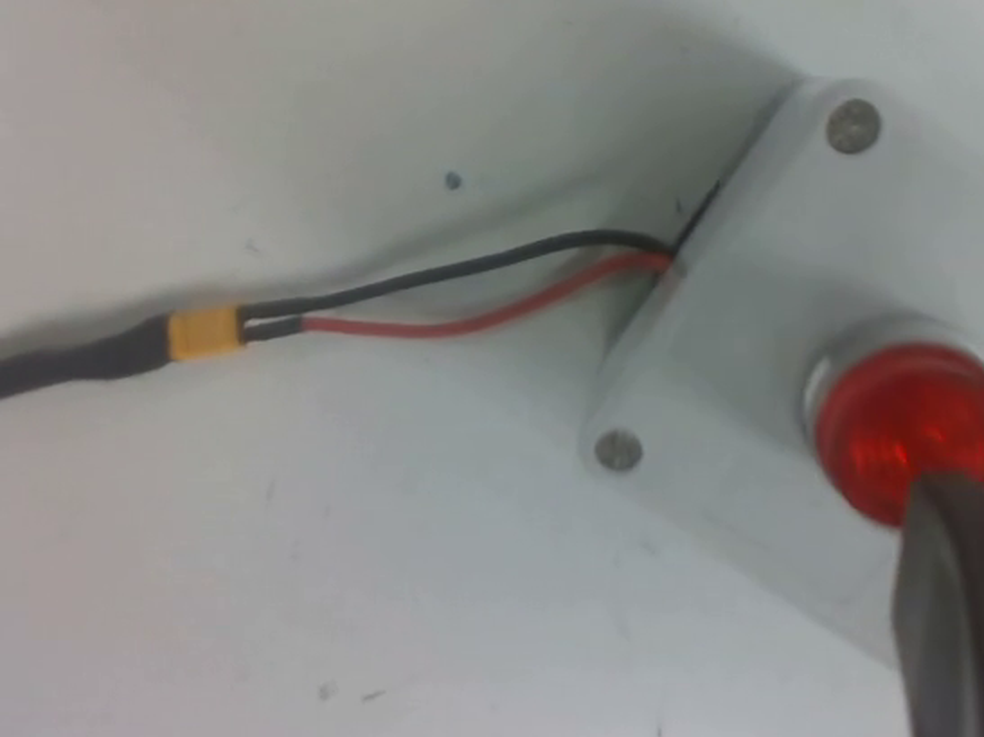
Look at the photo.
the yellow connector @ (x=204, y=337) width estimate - 0.011 m
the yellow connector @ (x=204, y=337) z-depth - 0.241 m
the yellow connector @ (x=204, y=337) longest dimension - 0.016 m
